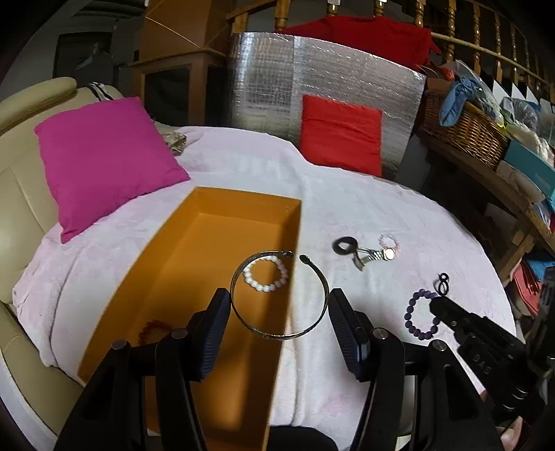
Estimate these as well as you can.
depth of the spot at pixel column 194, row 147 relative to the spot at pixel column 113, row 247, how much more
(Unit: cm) 31.1
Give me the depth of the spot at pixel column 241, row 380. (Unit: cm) 19.4
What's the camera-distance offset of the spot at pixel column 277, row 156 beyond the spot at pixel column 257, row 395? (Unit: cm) 46.4
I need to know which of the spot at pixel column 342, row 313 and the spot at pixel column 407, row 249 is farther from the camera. spot at pixel column 407, row 249
